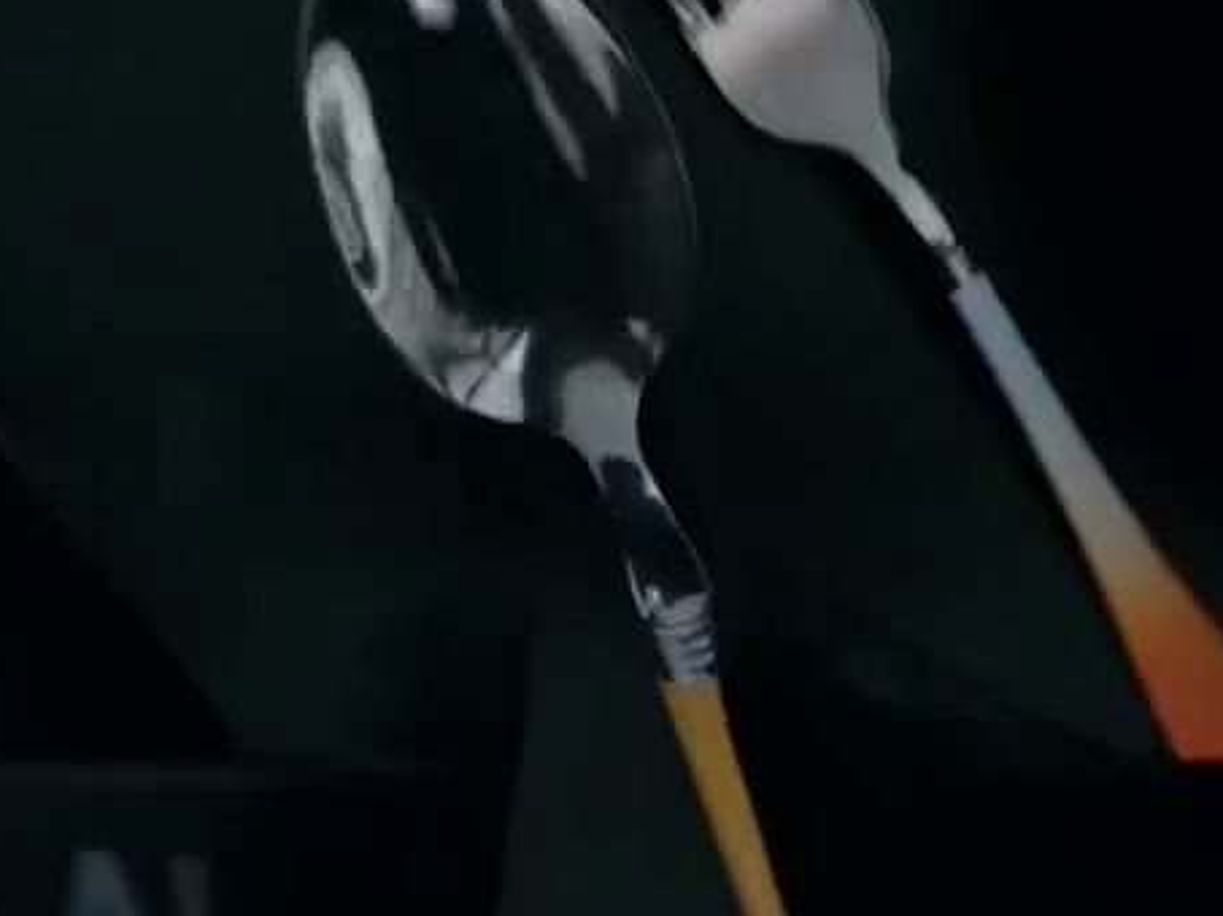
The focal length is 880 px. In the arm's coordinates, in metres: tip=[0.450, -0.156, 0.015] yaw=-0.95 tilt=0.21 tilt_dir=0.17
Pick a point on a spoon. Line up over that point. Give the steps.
Spoon: pixel (495, 144)
Spot straight below the gripper: (611, 550)
Offset right in the image ≈ -0.016 m
Offset up in the image ≈ 0.055 m
Image right, in the arm's axes = (cos(yaw), sin(yaw)) = (cos(-0.95), sin(-0.95)) = (0.582, -0.813)
Image up, in the arm's axes = (-sin(yaw), cos(yaw)) = (0.813, 0.582)
Move = offset right × image right + offset up × image up = -0.016 × (0.582, -0.813) + 0.055 × (0.813, 0.582) = (0.035, 0.045) m
Target = tip + move = (0.450, -0.156) + (0.035, 0.045) = (0.485, -0.111) m
Length of the move = √(0.035² + 0.045²) = 0.057 m
Lined up before the move (within 0.02 m)? 0.057 ≥ 0.02, so no
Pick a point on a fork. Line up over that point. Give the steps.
Fork: pixel (789, 41)
Spot straight below the gripper: (611, 550)
Offset right in the image ≈ 0.022 m
Offset up in the image ≈ 0.068 m
Image right, in the arm's axes = (cos(yaw), sin(yaw)) = (cos(-0.95), sin(-0.95)) = (0.582, -0.813)
Image up, in the arm's axes = (-sin(yaw), cos(yaw)) = (0.813, 0.582)
Move = offset right × image right + offset up × image up = 0.022 × (0.582, -0.813) + 0.068 × (0.813, 0.582) = (0.068, 0.022) m
Target = tip + move = (0.450, -0.156) + (0.068, 0.022) = (0.518, -0.134) m
Length of the move = √(0.068² + 0.022²) = 0.071 m
Lined up before the move (within 0.02 m)? 0.071 ≥ 0.02, so no
